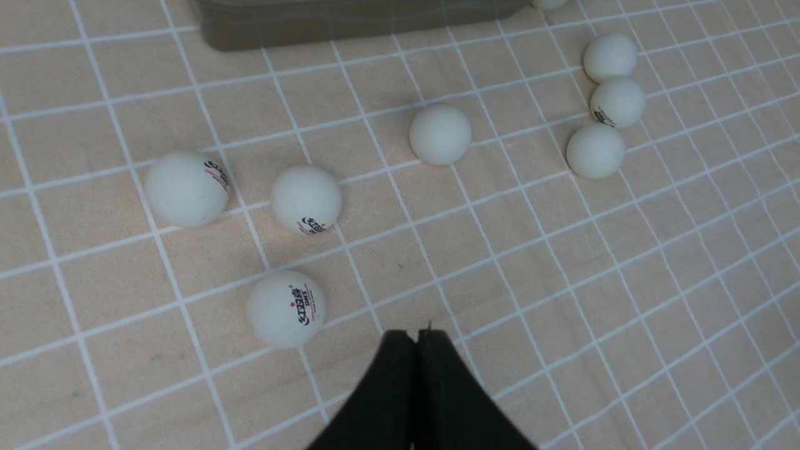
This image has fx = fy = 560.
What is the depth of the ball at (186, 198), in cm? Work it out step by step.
Physical span ≈ 3.8 cm
Edges: (186, 151), (186, 227)
Span in pixels = 227 - 151 = 76 px
Depth = focal length · physical span / span in pixels = 560 · 3.8 / 76 = 28.0 cm
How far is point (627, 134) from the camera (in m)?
0.473
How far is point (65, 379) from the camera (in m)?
0.268
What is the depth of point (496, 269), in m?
0.381
